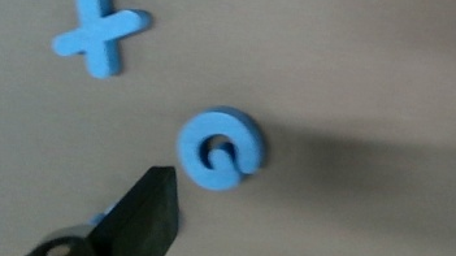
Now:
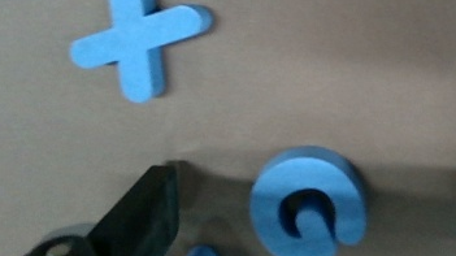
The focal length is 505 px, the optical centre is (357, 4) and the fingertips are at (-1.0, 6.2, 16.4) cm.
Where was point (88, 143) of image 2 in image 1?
[69, 110]
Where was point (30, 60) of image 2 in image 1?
[26, 53]
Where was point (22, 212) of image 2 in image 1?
[25, 162]
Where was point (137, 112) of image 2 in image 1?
[101, 86]
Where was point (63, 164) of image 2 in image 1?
[52, 126]
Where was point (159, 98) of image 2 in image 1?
[116, 75]
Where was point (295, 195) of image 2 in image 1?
[208, 138]
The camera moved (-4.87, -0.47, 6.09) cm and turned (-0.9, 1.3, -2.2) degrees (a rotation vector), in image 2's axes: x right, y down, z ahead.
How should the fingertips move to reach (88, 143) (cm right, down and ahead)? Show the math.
Match in image 1: (69, 110)
Lens distortion: small
Corrected for the turn = (69, 110) rotated by (0.9, -1.3, 2.2) degrees = (51, 92)
Shift in y = 92 − 143 = -51 px
Pixels from centre = 92 − 4 = 88 px
Depth = (focal length × move down − pixels from centre × move ahead) ÷ shift = (505 × (-0.47) − 88 × 6.09) ÷ (-51) = (-237.35 − 535.92) ÷ (-51) = -773.27 ÷ (-51) = 15.2 cm
Right of the camera = (x − centre x) × depth ÷ focal length = (88 − 357) × 15.2 ÷ 505 = -8.1 cm
Down from the camera = (y − centre y) × depth ÷ focal length = (143 − 4) × 15.2 ÷ 505 = 4.2 cm
From the fingertips = (right, down, depth) − fingertips = (-8.1, 4.2, 15.2) − (-1.0, 6.2, 16.4) = (-7.1, -2.0, -1.2) cm
Would closing now pinch that exact spot? no
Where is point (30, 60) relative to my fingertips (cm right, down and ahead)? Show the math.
Match in image 1: (26, 53)
Lens distortion: small
Corrected for the turn = (26, 53) rotated by (0.9, -1.3, 2.2) degrees = (8, 33)
Shift in y = 33 − 60 = -27 px
Pixels from centre = 33 − 4 = 29 px
Depth = (focal length × move down − pixels from centre × move ahead) ÷ shift = (505 × (-0.47) − 29 × 6.09) ÷ (-27) = (-237.35 − 176.61) ÷ (-27) = -413.96 ÷ (-27) = 15.3 cm
Right of the camera = (x − centre x) × depth ÷ focal length = (30 − 357) × 15.3 ÷ 505 = -9.9 cm
Down from the camera = (y − centre y) × depth ÷ focal length = (60 − 4) × 15.3 ÷ 505 = 1.7 cm
From the fingertips = (right, down, depth) − fingertips = (-9.9, 1.7, 15.3) − (-1.0, 6.2, 16.4) = (-8.9, -4.5, -1.1) cm
Would closing now pinch that exact spot? no
